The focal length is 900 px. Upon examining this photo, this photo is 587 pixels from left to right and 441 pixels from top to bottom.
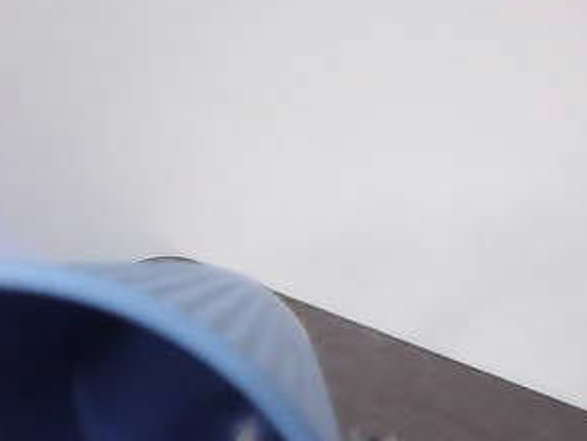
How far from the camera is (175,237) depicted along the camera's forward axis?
112.3 cm

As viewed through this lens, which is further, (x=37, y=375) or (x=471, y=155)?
(x=471, y=155)

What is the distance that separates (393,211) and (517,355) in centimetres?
18.8

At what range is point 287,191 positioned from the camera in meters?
0.98

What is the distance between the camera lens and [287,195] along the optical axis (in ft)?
3.21

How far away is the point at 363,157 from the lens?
89.3cm

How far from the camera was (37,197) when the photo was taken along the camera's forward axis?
4.261ft

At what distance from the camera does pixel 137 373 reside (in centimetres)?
20.3

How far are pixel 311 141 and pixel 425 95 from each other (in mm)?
152

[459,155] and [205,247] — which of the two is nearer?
[459,155]

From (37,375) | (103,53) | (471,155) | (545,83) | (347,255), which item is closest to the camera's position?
(37,375)

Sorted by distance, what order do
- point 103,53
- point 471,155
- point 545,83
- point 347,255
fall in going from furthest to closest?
point 103,53
point 347,255
point 471,155
point 545,83

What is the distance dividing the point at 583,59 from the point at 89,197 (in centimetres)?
70.8

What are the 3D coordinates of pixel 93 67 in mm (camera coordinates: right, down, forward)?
(-235, -179, 1106)

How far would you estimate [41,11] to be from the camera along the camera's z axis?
1121mm

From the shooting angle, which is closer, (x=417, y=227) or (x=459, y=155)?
(x=459, y=155)

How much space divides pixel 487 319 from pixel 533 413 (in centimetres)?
10.2

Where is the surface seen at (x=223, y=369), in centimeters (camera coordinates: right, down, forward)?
(-0.8, 1.7, 9.9)

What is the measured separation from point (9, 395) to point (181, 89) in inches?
33.78

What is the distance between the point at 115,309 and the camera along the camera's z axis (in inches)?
4.05

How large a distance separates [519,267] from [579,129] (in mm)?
151

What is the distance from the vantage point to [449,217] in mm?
855

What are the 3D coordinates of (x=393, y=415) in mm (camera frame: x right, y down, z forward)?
(94, 184, 833)
